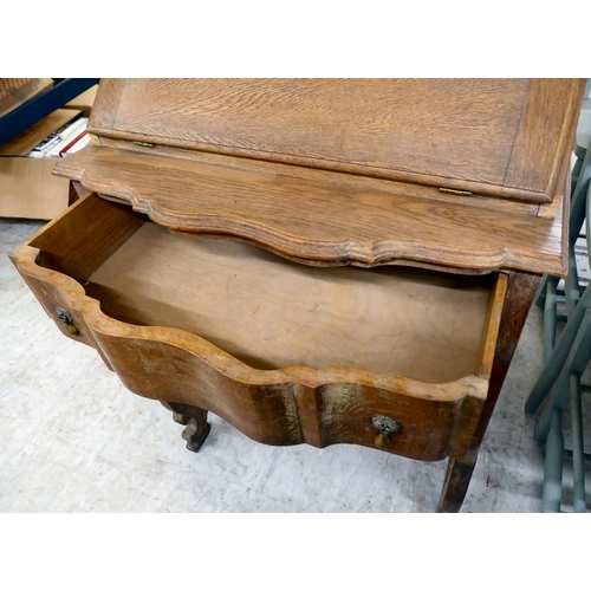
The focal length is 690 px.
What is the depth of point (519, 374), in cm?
158.8
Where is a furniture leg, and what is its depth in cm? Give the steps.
Pixel: (499, 374)
Opposite edges: (449, 511), (530, 274)
Size in the image = sqrt((530 - 449)^2 + (511 - 274)^2) = 250 px
Actual size: about 38.5 cm
Distance from the camera = focal length * actual size / size in the image = 690 * 38.5 / 250 = 106.3 cm
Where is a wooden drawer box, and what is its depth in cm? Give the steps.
Pixel: (272, 332)
Opposite edges: (17, 265), (485, 385)
Size in the image = sqrt((485 - 17)^2 + (385 - 265)^2) = 483 px
Actual size: about 77.6 cm
Distance from the camera = focal length * actual size / size in the image = 690 * 77.6 / 483 = 110.9 cm
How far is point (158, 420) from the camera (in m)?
1.575
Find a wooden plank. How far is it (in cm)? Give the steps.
Pixel: (325, 214)
Opposite edges: (59, 171), (559, 249)
Size in the image = sqrt((559 - 59)^2 + (249 - 171)^2) = 506 px
Actual size: about 75.7 cm
Distance from the camera = focal length * actual size / size in the image = 690 * 75.7 / 506 = 103.2 cm
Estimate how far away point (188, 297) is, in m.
1.206
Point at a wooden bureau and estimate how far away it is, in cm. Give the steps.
Pixel: (313, 249)
Opposite edges: (15, 259), (564, 245)
Size in the image = sqrt((564 - 15)^2 + (259 - 245)^2) = 549 px
Actual size: about 84.5 cm
Distance from the camera = focal length * actual size / size in the image = 690 * 84.5 / 549 = 106.2 cm
